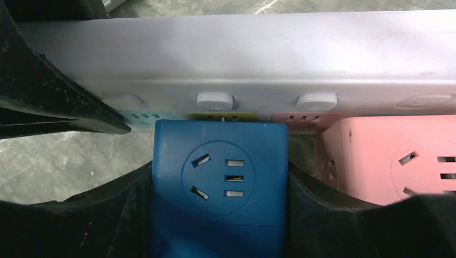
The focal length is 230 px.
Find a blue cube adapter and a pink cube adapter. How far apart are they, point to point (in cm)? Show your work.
Blue cube adapter: at (218, 177), depth ≈ 9.8 cm
Pink cube adapter: at (392, 161), depth ≈ 9.0 cm
Gap across the image ≈ 6.9 cm
Depth gap = 9.8 − 9.0 = 0.8 cm
Total distance = √(gap across the image² + depth gap²) = √(6.9² + 0.8²) = 6.9 cm
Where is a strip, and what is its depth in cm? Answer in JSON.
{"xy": [242, 59], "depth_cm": 8.2}
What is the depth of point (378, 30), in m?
0.080
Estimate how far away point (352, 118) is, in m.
0.097
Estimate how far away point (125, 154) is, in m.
0.208
